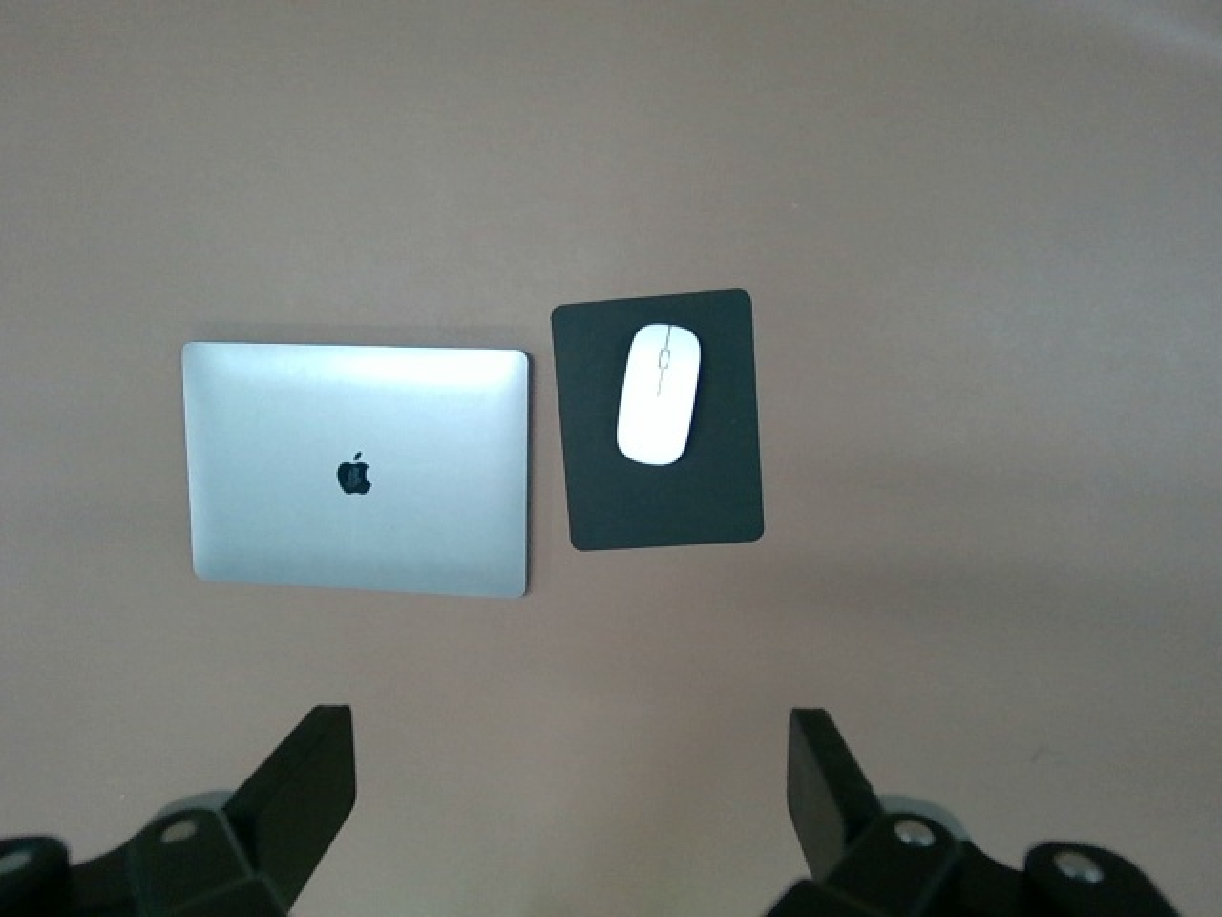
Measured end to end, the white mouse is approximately 11.2 centimeters.
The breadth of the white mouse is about 5.8 centimeters.
